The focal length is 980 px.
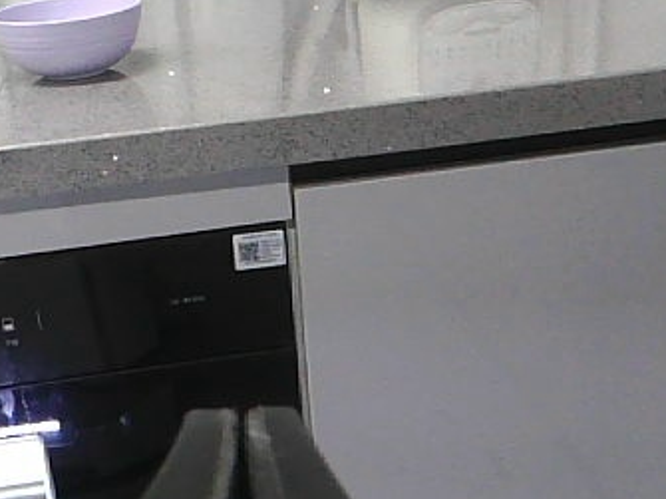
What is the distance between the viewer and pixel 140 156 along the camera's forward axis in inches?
27.45

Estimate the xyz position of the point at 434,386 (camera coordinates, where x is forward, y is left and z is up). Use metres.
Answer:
(0.841, -0.084, -0.115)

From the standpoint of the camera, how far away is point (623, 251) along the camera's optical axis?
821mm

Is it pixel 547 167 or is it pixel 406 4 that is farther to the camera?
pixel 406 4

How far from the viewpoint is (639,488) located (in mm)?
926

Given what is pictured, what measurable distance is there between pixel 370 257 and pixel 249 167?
0.421ft

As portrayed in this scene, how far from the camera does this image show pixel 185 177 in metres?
0.71

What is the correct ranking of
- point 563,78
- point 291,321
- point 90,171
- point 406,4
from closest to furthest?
point 90,171 → point 563,78 → point 291,321 → point 406,4

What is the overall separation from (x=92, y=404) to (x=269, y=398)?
0.475 feet

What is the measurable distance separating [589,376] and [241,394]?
11.65 inches

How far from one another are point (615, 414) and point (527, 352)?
0.11m

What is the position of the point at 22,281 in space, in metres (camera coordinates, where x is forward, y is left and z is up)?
(0.737, 0.236, -0.025)

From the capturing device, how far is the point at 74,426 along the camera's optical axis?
0.80 meters

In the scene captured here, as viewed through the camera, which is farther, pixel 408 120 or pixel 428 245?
pixel 428 245

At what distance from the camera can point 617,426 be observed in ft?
2.93

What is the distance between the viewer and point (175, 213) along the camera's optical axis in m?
0.74

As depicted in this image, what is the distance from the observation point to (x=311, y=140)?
2.352ft

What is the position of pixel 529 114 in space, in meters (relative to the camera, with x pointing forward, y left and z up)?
(0.743, -0.144, 0.100)

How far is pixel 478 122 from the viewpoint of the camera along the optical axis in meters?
0.74

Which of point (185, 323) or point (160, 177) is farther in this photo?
point (185, 323)

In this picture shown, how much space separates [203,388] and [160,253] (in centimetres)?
12.6

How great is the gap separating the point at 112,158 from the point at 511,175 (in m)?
0.30

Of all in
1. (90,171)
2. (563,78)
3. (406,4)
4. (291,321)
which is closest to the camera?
(90,171)
